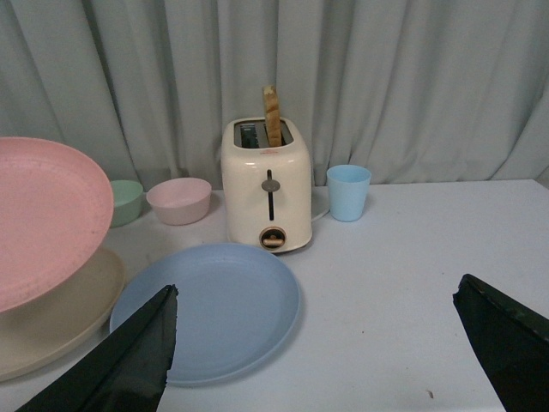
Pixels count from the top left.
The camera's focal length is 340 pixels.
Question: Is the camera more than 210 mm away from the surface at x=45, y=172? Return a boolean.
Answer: true

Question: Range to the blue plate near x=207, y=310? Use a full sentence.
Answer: The scene depth at the blue plate near x=207, y=310 is 438 mm.

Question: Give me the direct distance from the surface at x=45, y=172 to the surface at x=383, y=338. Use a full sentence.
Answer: The segment joining the surface at x=45, y=172 and the surface at x=383, y=338 has a length of 448 mm.

